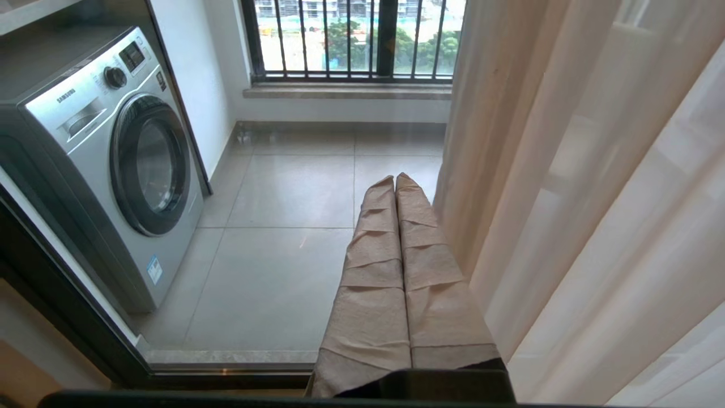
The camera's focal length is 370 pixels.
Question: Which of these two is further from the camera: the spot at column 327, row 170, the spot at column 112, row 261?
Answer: spot at column 327, row 170

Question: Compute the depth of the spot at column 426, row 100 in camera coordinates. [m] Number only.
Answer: 2.05

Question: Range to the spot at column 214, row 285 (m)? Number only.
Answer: 1.39

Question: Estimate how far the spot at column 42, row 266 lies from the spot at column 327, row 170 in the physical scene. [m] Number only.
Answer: 1.29

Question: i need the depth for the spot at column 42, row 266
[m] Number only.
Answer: 0.71

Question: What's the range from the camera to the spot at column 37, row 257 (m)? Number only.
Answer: 0.70

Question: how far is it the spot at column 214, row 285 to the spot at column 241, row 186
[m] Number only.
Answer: 0.56

